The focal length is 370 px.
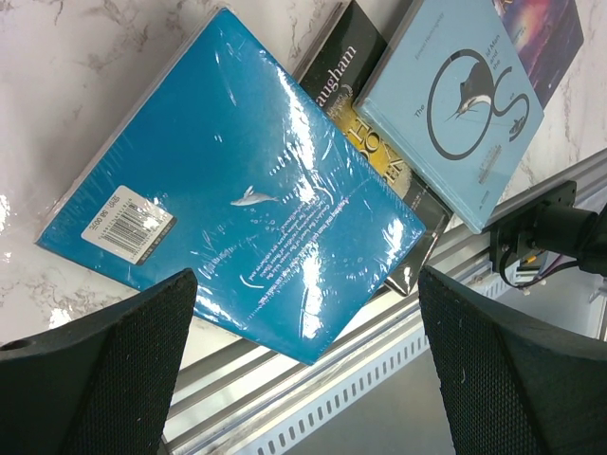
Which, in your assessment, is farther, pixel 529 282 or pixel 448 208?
pixel 529 282

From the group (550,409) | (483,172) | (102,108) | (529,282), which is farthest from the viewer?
(529,282)

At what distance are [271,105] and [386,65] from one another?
0.108 meters

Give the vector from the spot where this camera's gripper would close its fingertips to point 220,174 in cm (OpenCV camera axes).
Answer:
(-4.8, -4.9, 5.9)

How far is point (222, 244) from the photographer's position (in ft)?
0.740

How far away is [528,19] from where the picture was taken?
358 mm

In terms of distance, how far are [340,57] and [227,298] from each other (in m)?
0.182

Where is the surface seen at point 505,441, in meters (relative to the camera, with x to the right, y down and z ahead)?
(0.045, 0.048, 0.084)

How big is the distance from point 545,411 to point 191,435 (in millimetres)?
291

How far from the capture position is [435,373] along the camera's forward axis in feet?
1.538

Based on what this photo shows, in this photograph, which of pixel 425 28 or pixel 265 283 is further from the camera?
pixel 425 28

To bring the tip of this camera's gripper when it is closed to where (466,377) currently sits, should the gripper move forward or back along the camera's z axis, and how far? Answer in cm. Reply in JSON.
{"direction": "back", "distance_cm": 4.5}

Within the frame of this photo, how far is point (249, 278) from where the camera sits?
24.4 cm

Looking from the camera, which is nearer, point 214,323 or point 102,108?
point 102,108

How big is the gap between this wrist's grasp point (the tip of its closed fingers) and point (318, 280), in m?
0.123

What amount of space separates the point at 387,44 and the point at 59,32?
0.210 metres

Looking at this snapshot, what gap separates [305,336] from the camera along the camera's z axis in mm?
287

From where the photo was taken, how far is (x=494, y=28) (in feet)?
1.031

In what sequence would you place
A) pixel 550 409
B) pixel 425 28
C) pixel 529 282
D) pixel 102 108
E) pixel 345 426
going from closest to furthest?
pixel 550 409
pixel 102 108
pixel 425 28
pixel 345 426
pixel 529 282

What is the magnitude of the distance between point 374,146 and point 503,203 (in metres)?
0.256

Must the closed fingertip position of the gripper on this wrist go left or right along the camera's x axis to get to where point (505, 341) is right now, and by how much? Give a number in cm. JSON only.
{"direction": "right", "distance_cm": 4.6}

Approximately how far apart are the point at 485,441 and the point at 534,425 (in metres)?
0.026

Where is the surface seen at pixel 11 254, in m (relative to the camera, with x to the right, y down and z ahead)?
(-0.159, 0.013, 0.197)

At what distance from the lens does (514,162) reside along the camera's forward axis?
1.279 ft

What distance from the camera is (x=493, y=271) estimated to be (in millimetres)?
483

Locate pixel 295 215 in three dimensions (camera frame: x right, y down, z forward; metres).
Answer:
(-0.009, -0.009, 0.240)

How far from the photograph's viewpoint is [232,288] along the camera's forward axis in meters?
0.241
